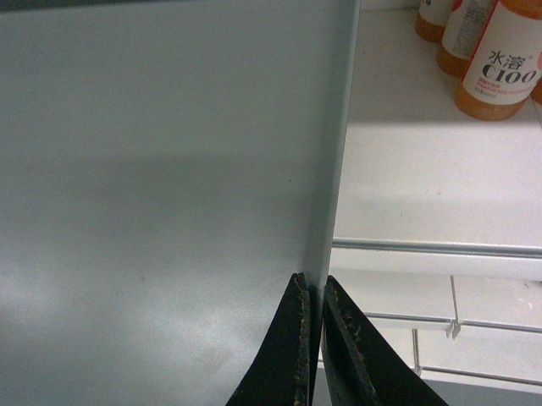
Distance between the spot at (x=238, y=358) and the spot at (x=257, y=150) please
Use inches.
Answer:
2.8in.
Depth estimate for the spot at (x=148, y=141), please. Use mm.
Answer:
138mm.
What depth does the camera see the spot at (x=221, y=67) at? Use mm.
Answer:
144mm.
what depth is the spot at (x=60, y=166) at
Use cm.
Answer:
14.2cm.
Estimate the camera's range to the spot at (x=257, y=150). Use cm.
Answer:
12.7cm.
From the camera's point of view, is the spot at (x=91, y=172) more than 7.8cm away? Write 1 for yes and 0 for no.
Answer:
1
